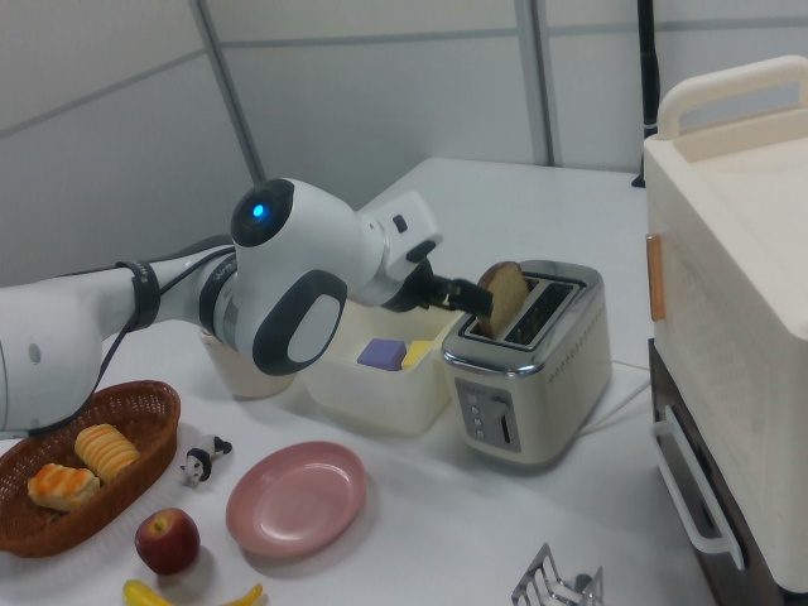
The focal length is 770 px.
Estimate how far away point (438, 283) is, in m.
0.85
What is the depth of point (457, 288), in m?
0.84
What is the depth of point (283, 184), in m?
0.68
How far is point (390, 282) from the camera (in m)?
0.78
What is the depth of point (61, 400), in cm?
55.0
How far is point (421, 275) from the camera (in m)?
0.82
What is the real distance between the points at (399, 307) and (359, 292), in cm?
8.2
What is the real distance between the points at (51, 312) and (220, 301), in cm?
18.9
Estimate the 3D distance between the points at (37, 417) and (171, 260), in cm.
24.1
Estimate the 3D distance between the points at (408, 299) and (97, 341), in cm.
34.4
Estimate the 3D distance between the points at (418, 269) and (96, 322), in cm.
34.8
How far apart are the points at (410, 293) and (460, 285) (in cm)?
5.7
